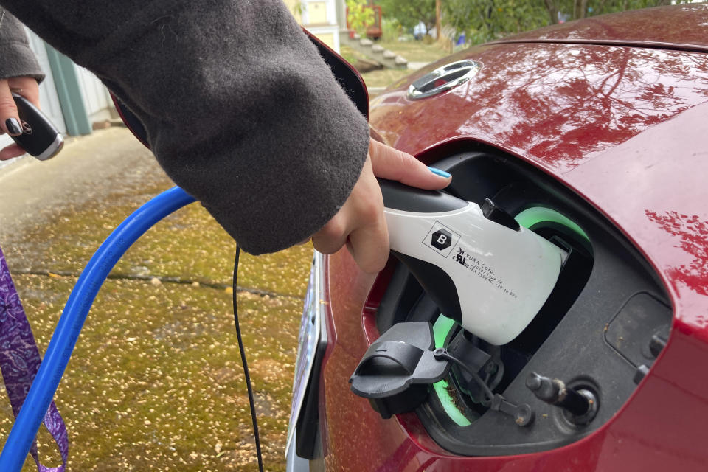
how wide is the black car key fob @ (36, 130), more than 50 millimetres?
no
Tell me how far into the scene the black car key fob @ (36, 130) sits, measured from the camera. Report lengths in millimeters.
The black car key fob @ (36, 130) sits about 701 millimetres away.
